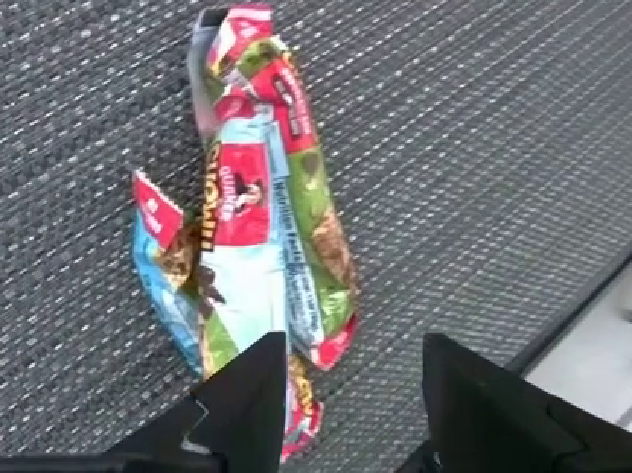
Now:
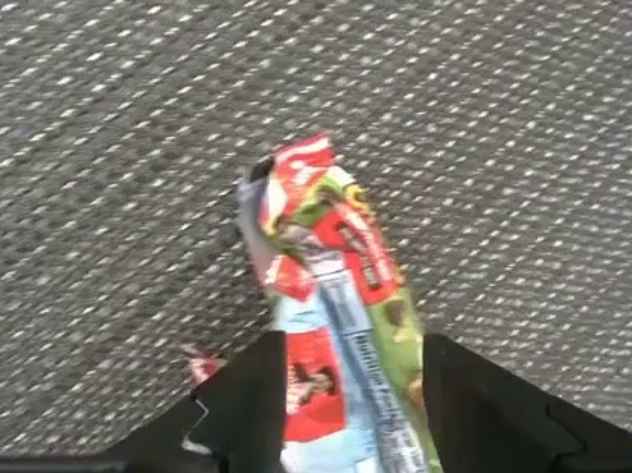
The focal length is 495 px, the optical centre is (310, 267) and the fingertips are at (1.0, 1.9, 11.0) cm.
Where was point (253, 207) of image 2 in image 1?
[203, 50]
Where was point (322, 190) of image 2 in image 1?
[263, 45]
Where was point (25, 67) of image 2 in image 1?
out of view
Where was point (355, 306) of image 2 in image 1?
[278, 153]
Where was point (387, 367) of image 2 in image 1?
[297, 212]
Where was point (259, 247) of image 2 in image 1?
[201, 94]
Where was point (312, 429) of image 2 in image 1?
[243, 237]
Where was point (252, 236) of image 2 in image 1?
[196, 81]
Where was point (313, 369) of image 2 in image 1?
[249, 180]
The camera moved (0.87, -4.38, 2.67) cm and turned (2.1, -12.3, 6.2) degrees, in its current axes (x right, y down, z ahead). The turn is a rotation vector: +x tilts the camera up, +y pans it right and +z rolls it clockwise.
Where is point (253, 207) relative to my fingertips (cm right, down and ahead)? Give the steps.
In image 1: (203, 50)
Lens distortion: small
Without the rotation = (203, 50) rotated by (-2.1, 12.3, -6.2) degrees = (291, 83)
Disparity in y = 83 - 207 = -124 px
Pixels from centre = 83 - 267 = -184 px
Depth = (focal length * move down - pixels from centre * move ahead) / disparity = (495 * (-4.38) - (-184) * 2.67) / (-124) = (-2168.1 - (-491.28)) / (-124) = -1676.82 / (-124) = 13.5 cm
Right of the camera = (x - centre x) * depth / focal length = (253 - 310) * 13.5 / 495 = -1.6 cm
Down from the camera = (y - centre y) * depth / focal length = (207 - 267) * 13.5 / 495 = -1.6 cm
From the fingertips = (right, down, depth) - fingertips = (-1.6, -1.6, 13.5) - (1.0, 1.9, 11.0) = (-2.6, -3.5, 2.5) cm
Between the fingers? no
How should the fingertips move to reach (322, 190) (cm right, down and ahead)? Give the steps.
In image 1: (263, 45)
Lens distortion: small
Without the rotation = (263, 45) rotated by (-2.1, 12.3, -6.2) degrees = (347, 67)
Disparity in y = 67 - 190 = -123 px
Pixels from centre = 67 - 267 = -200 px
Depth = (focal length * move down - pixels from centre * move ahead) / disparity = (495 * (-4.38) - (-200) * 2.67) / (-123) = (-2168.1 - (-534)) / (-123) = -1634.1 / (-123) = 13.3 cm
Right of the camera = (x - centre x) * depth / focal length = (322 - 310) * 13.3 / 495 = 0.3 cm
Down from the camera = (y - centre y) * depth / focal length = (190 - 267) * 13.3 / 495 = -2.1 cm
From the fingertips = (right, down, depth) - fingertips = (0.3, -2.1, 13.3) - (1.0, 1.9, 11.0) = (-0.7, -4.0, 2.3) cm
Between the fingers? no
